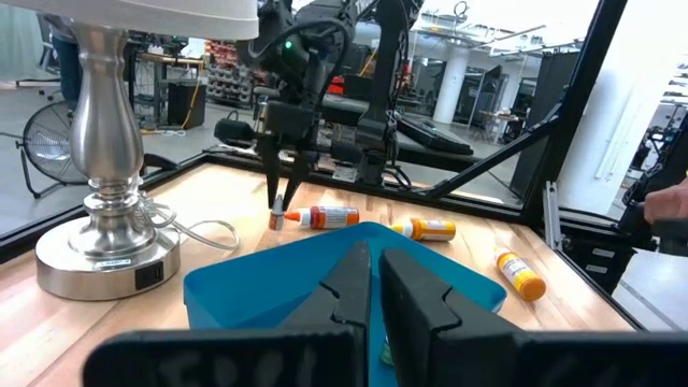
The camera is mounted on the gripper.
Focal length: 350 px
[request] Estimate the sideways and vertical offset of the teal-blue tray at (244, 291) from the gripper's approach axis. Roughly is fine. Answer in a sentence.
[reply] To line the gripper up with the teal-blue tray at (244, 291) in its own frame, it should move 11 cm left and 14 cm down.
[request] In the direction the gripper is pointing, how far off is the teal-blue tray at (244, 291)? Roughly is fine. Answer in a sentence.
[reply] Counting only the direction the gripper points, the teal-blue tray at (244, 291) is ahead of the jaw tips by 18 cm.
